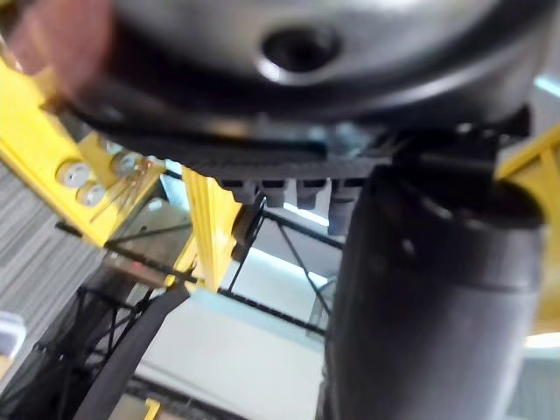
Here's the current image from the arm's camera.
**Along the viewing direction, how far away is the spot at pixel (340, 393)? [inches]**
The spot at pixel (340, 393) sits about 2.6 inches away.

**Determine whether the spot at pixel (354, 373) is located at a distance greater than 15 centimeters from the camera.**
No.

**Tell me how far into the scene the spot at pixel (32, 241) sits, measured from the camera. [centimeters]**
It's 111.1 centimeters away.

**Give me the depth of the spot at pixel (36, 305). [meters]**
Its depth is about 1.295 meters.

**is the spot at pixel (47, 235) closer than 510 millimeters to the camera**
No.

